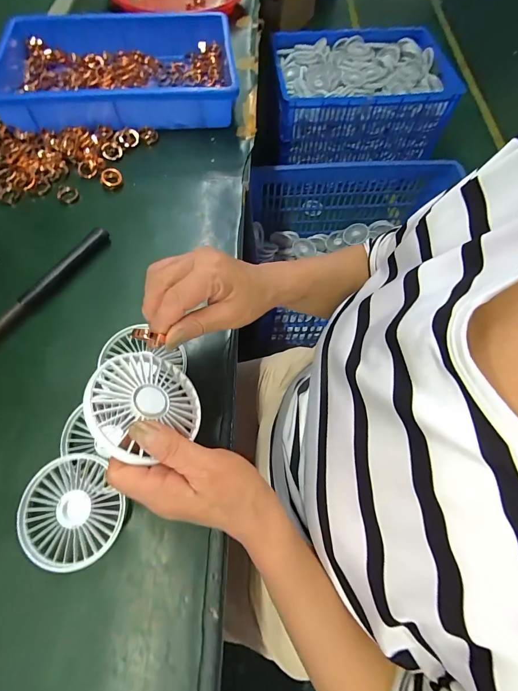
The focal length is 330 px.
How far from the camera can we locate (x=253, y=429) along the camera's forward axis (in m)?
0.551

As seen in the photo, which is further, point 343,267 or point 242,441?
point 242,441

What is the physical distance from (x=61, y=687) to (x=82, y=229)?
46.3 cm

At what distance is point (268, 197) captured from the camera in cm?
107.6

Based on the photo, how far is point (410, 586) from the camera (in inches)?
7.23

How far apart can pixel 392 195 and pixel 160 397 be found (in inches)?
44.89

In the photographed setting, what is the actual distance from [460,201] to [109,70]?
61.1 centimetres

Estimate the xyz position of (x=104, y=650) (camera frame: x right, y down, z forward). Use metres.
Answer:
(-0.123, 0.241, 0.264)

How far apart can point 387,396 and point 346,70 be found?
5.067 ft

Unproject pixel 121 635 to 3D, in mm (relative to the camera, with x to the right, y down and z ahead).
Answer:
(-111, 232, 269)

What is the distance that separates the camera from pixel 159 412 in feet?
0.816

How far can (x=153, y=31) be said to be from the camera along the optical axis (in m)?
0.567

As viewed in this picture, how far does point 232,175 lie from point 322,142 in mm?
1023

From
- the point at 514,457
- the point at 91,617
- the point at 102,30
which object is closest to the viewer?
the point at 514,457

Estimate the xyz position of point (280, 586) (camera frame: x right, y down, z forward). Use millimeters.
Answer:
(15, 171, 244)

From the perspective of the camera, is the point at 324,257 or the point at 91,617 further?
the point at 324,257

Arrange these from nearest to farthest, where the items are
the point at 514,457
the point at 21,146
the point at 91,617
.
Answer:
the point at 514,457 → the point at 91,617 → the point at 21,146

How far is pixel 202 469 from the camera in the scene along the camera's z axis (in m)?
0.217

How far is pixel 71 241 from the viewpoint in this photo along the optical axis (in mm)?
447

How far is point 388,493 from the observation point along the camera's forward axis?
208 mm

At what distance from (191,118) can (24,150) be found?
247 mm

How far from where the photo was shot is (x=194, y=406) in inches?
10.82

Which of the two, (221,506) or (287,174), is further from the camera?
(287,174)
